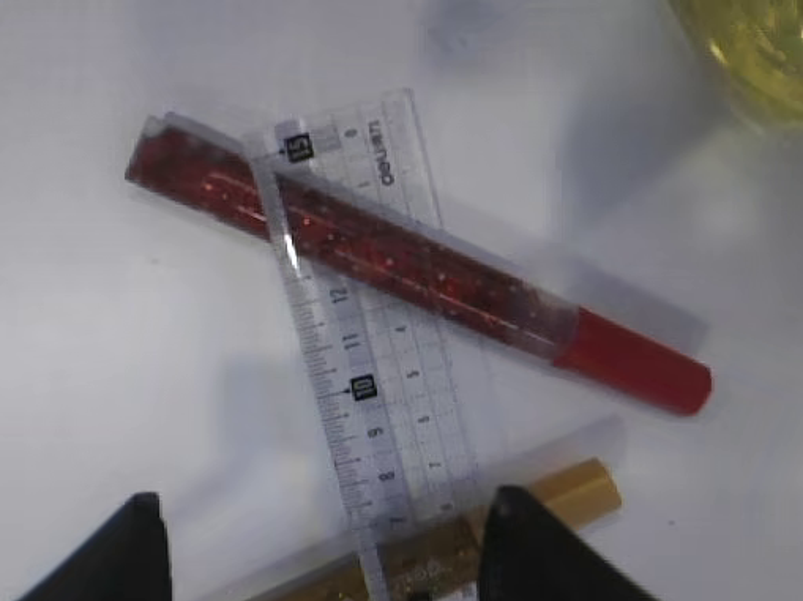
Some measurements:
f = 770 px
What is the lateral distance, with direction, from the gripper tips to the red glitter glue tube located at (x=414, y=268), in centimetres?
From here, 2.0 cm right.
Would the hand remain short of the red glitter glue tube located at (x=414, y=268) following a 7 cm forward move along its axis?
No
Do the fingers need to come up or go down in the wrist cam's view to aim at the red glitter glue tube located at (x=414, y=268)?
The answer is up.
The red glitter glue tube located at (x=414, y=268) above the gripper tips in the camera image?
Yes.
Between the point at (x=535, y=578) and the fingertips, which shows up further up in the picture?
The fingertips are further up in the picture.
